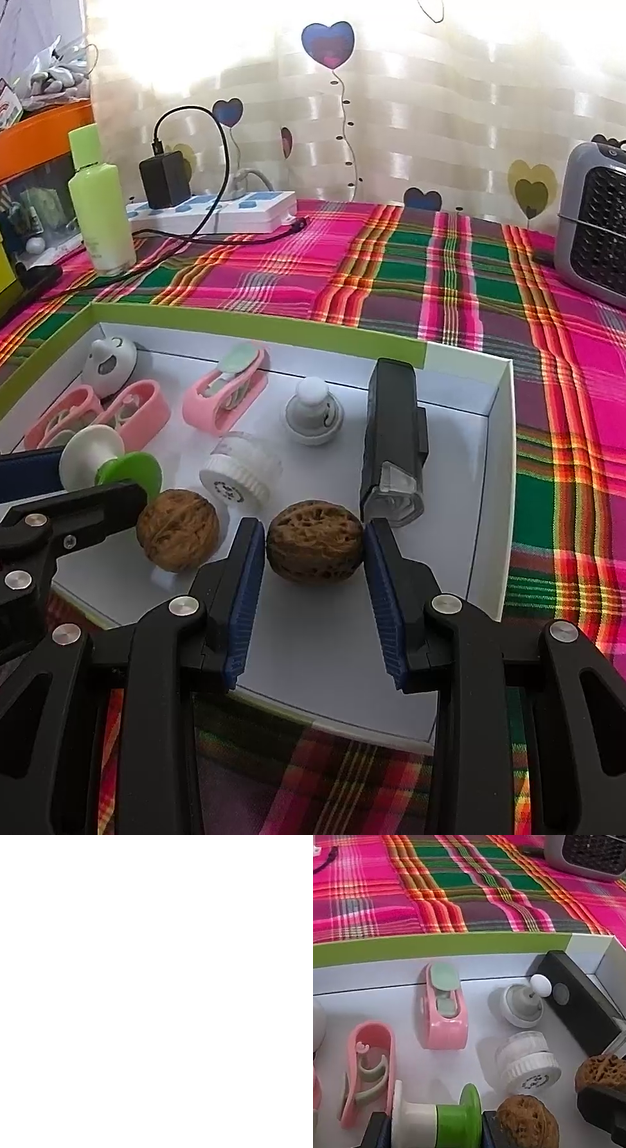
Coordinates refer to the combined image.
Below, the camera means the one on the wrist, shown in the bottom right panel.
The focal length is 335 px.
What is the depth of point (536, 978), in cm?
15.8
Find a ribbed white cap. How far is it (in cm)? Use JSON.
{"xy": [527, 1063], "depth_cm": 13.4}
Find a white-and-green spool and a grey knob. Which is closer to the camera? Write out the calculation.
White-and-green spool: pixel (435, 1125), depth ≈ 11.1 cm
Grey knob: pixel (522, 1004), depth ≈ 16.6 cm
Compare the depths: 11.1 < 16.6
Closer to the camera: white-and-green spool
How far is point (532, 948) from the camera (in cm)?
18.5
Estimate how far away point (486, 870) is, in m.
0.312
